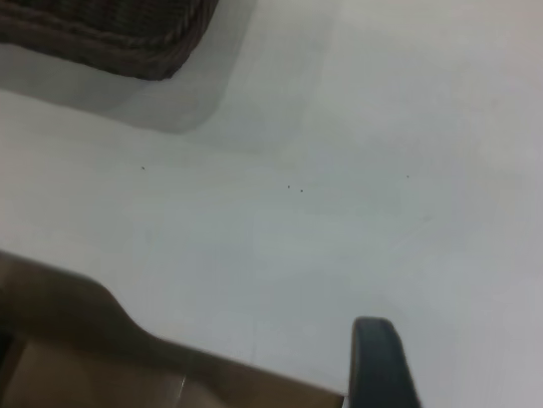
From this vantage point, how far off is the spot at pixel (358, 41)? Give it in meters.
approx. 0.477 m
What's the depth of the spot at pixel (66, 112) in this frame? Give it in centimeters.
approx. 44.6 cm
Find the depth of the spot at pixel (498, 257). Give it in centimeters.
approx. 42.5 cm
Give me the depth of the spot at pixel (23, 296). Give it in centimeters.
approx. 128.6 cm
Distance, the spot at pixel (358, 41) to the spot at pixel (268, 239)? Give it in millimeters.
approx. 175 mm
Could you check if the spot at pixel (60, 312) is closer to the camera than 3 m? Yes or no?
yes
